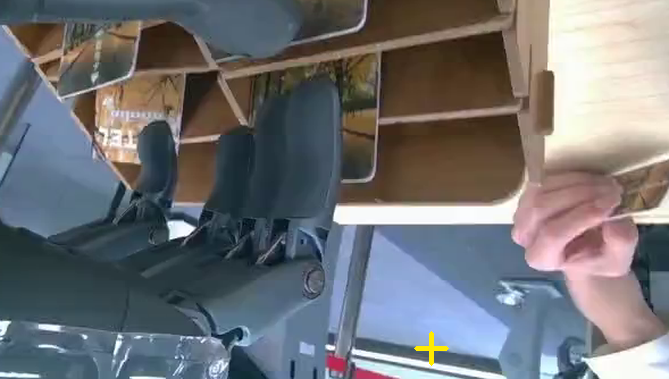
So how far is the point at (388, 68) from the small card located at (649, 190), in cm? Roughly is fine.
28
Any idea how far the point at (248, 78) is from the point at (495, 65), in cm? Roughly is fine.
8
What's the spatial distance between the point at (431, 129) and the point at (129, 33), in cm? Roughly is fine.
11
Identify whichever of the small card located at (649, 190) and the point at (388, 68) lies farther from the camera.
small card located at (649, 190)
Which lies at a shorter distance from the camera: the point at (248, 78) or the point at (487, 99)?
point at (487, 99)
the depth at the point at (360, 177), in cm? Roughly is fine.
15
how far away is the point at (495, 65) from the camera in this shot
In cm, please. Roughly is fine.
15
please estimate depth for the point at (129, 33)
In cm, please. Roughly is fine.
16
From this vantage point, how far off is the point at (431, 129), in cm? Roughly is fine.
18
